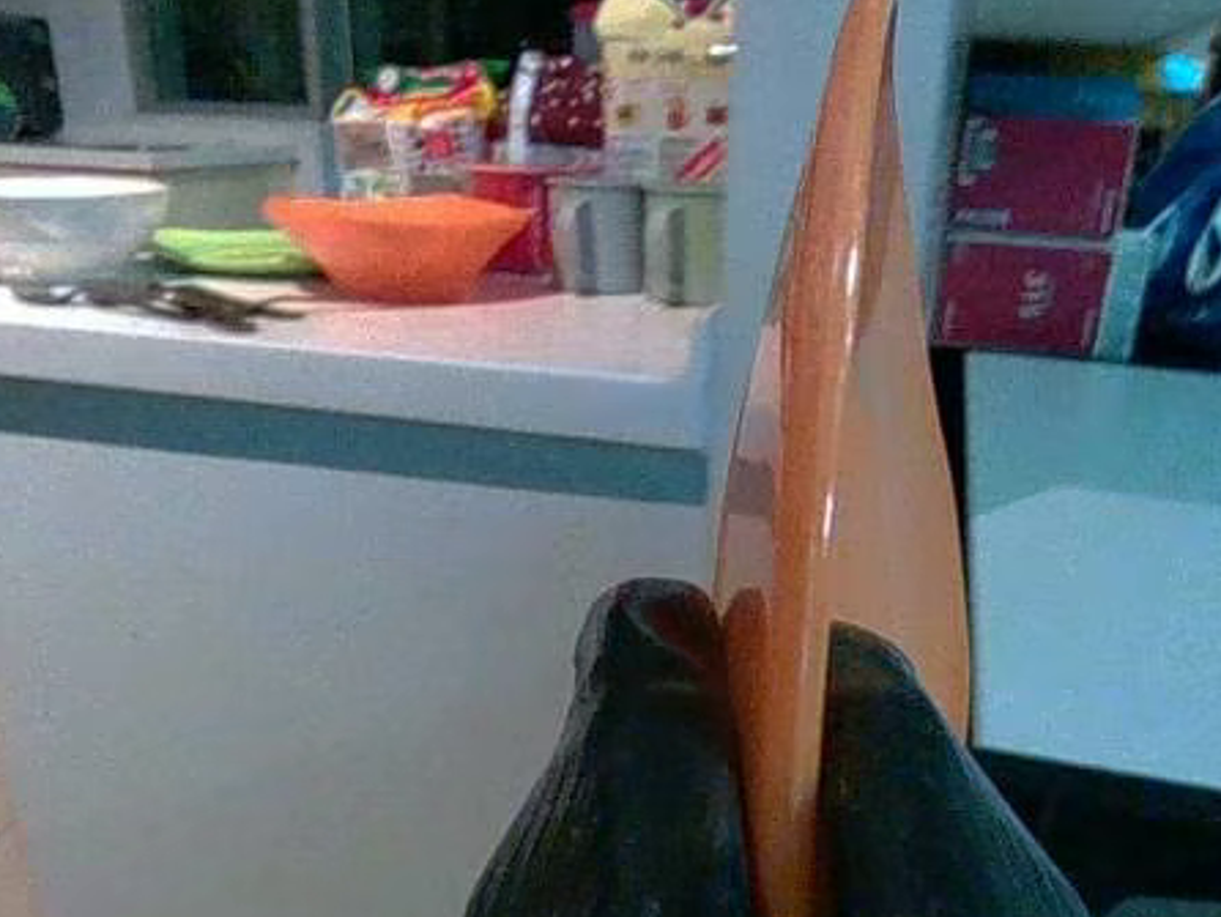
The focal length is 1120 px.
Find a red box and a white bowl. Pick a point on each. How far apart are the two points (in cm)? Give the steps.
Red box: pixel (1033, 173), depth: about 98.7 cm
White bowl: pixel (34, 228), depth: about 75.6 cm
Offset in the image plane: about 77.3 cm
Depth offset = 98.7 - 75.6 = 23.1 cm
Distance = sqrt(offset in the image plane^2 + depth offset^2) = sqrt(77.3^2 + 23.1^2) = 80.7 cm
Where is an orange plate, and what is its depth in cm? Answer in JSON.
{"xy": [387, 250], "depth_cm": 73.6}
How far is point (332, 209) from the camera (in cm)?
81.2
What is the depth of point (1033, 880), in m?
0.063
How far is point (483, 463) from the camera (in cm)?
61.6
